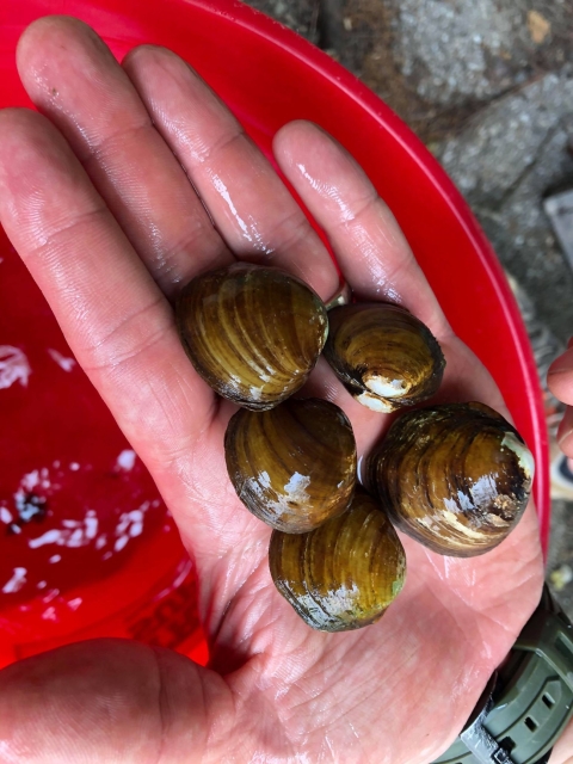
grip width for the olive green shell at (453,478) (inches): 1.6
